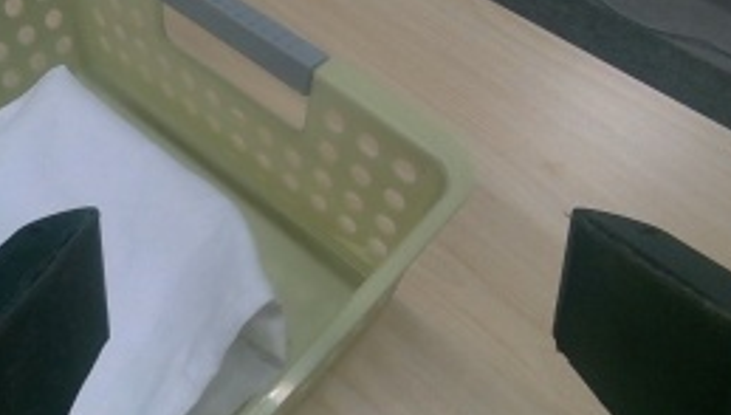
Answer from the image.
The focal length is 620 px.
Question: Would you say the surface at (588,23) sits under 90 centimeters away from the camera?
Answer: nope

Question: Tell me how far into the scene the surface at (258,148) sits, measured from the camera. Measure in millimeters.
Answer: around 251 millimeters

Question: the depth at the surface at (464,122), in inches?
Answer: around 12.4 inches

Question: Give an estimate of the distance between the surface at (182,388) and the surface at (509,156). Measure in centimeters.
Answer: around 19.4 centimeters

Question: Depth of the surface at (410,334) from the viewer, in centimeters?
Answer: around 24.7 centimeters

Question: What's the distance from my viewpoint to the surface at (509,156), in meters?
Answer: around 0.306 meters

